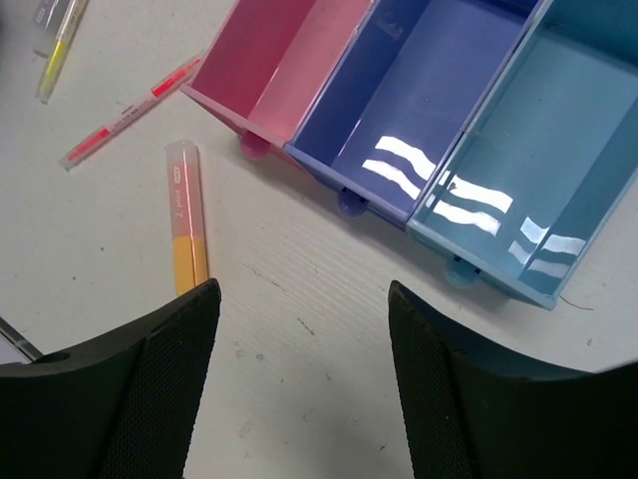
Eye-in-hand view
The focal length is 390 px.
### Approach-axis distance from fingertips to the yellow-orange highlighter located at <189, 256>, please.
About 8.6 centimetres

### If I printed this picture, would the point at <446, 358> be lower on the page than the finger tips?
Yes

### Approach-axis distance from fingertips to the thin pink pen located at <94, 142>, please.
About 18.4 centimetres

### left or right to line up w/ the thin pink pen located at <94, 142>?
Left

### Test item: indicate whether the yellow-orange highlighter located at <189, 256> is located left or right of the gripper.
Left

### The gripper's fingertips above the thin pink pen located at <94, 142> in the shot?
No

